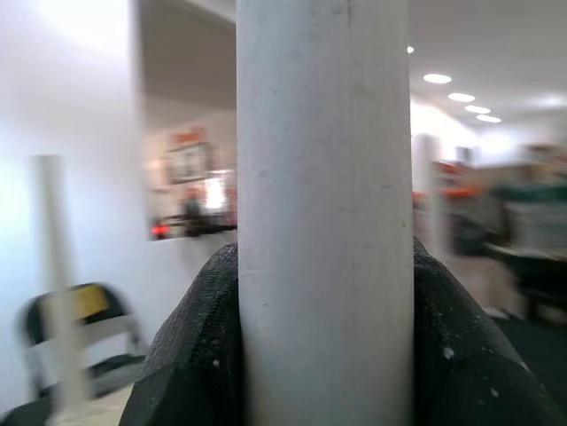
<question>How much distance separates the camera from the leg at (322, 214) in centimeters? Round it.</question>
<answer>6cm</answer>
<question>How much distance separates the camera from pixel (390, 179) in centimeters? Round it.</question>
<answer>6cm</answer>
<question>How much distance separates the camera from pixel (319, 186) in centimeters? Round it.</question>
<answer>6cm</answer>
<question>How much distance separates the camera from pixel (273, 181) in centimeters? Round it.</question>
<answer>6cm</answer>
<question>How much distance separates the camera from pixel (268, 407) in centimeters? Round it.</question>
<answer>6cm</answer>
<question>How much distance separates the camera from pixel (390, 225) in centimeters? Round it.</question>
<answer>6cm</answer>
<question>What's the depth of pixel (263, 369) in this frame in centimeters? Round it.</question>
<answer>6cm</answer>
